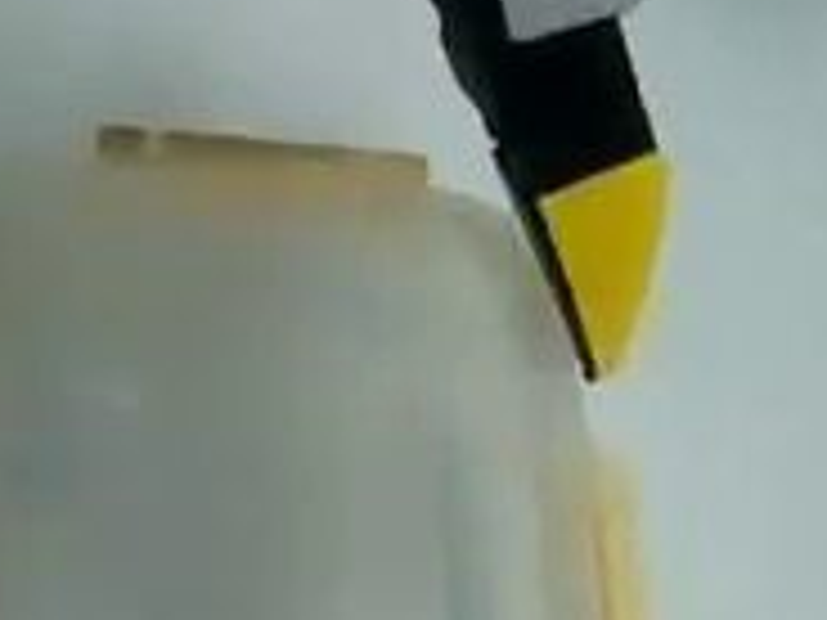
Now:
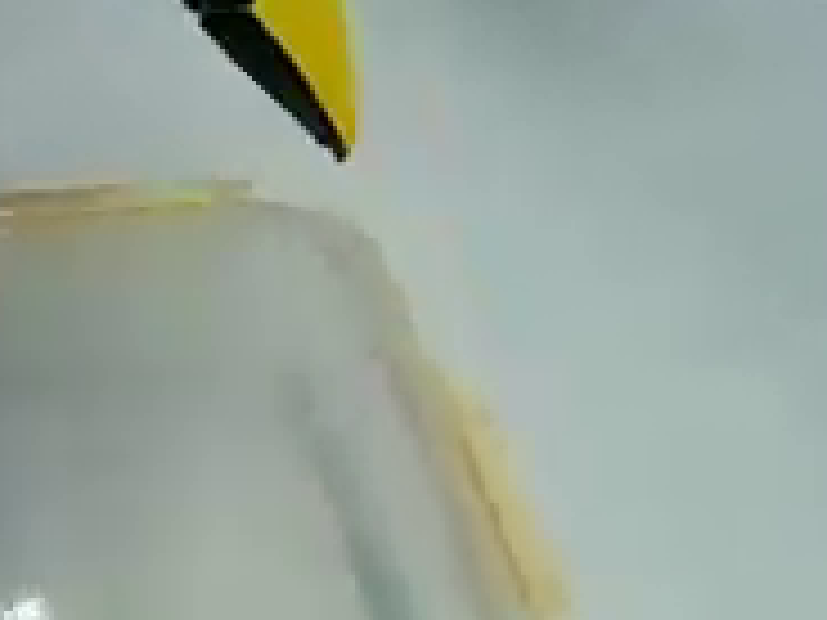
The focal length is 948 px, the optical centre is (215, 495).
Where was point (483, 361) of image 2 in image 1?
hidden
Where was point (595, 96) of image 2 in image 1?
out of view
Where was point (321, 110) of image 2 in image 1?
moved
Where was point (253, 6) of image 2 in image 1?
moved
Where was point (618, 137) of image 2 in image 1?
[762, 25]
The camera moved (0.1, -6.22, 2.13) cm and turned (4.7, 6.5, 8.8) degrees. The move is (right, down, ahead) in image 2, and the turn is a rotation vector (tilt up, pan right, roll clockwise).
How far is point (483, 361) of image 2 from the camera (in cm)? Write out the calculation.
Match in image 1: hidden, so can't triangulate
Depth ≈ 27.8 cm
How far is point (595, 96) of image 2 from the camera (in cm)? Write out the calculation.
Match in image 1: out of view, so can't triangulate
Depth ≈ 37.4 cm
